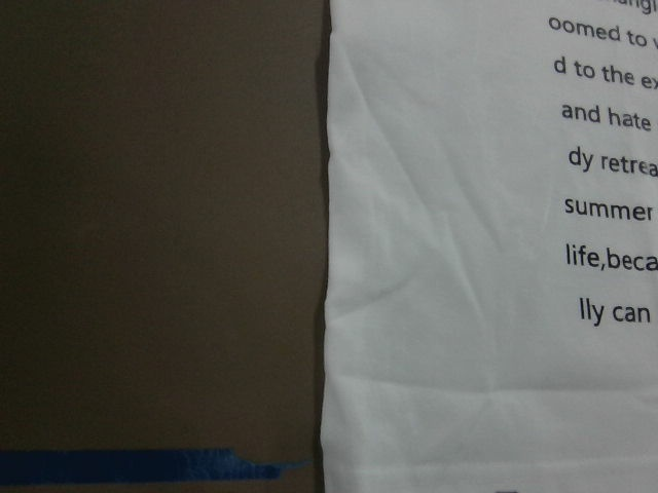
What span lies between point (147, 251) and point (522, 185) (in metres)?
0.151

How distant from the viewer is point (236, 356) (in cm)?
16.5

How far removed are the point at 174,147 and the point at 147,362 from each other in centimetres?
7.6

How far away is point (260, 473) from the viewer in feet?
0.523

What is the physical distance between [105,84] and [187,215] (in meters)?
0.057

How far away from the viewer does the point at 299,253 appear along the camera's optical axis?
6.97 inches

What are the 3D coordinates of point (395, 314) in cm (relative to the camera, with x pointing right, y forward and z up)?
(2.5, 17.9, -2.5)

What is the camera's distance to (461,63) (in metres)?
0.207

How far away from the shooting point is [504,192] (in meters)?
0.199

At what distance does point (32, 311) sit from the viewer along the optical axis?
0.505 feet

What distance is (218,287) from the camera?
16.8 centimetres

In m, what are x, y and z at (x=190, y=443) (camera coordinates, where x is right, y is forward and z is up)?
(-0.046, 0.157, -0.064)

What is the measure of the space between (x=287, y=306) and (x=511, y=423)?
0.096 metres

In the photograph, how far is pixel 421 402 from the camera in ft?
0.573

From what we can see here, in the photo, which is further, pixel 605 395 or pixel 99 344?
pixel 605 395

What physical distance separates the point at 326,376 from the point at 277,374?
1.7 centimetres

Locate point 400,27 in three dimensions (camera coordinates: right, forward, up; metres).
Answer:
(0.030, 0.203, 0.094)

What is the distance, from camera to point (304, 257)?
177 mm

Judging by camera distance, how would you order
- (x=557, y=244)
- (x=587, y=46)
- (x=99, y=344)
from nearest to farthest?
(x=99, y=344)
(x=557, y=244)
(x=587, y=46)

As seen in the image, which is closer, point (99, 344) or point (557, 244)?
point (99, 344)

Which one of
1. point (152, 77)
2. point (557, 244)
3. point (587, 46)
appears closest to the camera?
point (152, 77)

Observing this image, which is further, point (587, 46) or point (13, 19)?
point (587, 46)

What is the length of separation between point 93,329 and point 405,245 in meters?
0.114
